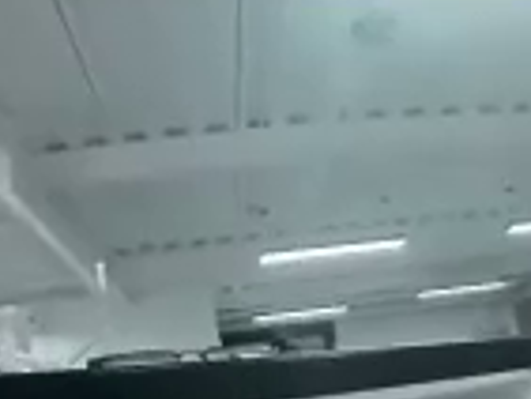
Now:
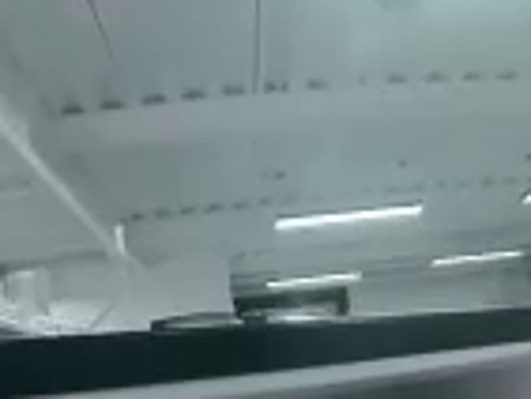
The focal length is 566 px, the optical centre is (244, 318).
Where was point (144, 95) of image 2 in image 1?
[126, 133]
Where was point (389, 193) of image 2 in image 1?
[373, 227]
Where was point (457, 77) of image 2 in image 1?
[436, 111]
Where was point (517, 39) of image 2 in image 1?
[495, 72]
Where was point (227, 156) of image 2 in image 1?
[210, 191]
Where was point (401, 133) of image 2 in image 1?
[382, 167]
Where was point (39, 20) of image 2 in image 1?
[21, 58]
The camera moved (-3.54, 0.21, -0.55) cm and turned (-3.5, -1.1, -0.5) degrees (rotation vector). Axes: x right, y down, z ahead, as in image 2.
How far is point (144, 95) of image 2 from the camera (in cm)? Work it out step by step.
Same point in image 1: (126, 133)
Lens distortion: too large to triangulate
Depth by eye ~ 304.8 cm
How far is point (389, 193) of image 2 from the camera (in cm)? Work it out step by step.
Same point in image 1: (373, 227)
Lens distortion: small
With the camera's turn undone = (373, 227) rotated by (3.5, 1.1, 0.5) degrees = (387, 192)
Parallax in x = 387 - 389 = -2 px, too small to triangulate
Depth by eye ~ 426.7 cm
